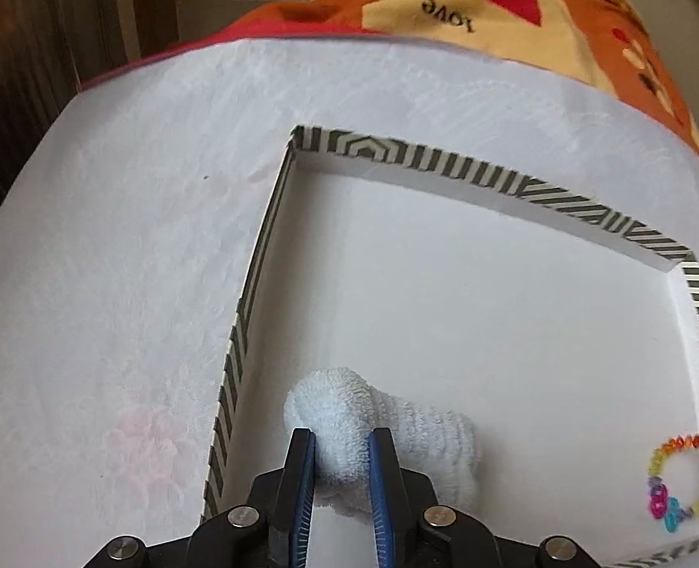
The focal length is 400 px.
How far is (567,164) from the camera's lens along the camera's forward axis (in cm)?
27.1

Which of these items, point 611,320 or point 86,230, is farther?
point 611,320

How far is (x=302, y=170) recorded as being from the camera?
24.2 cm

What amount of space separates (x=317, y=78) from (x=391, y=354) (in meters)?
0.203

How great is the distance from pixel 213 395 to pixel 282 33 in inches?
10.59

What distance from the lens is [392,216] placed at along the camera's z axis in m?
0.238

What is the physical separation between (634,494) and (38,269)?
38.3cm

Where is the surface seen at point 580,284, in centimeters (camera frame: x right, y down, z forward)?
(15.7, -0.4, 23.9)

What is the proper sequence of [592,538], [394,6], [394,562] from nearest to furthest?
[394,562] → [592,538] → [394,6]

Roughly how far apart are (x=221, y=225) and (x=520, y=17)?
356 millimetres

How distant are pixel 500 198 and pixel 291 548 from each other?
9.51 inches

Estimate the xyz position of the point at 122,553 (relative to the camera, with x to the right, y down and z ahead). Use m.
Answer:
(-0.046, 0.052, 0.056)

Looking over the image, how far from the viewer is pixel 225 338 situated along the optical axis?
184 millimetres

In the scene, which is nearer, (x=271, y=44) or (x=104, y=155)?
(x=104, y=155)

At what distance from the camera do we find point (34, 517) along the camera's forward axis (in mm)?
117

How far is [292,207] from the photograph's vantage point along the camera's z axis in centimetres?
22.3

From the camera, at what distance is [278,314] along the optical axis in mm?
189

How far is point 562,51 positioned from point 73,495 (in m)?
0.501

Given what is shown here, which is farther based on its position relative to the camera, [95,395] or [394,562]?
[95,395]

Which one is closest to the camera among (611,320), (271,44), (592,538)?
(592,538)

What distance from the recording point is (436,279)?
0.218 m

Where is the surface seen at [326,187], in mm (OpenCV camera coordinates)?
(-14, -61, 242)

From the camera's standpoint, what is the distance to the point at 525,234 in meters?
0.252
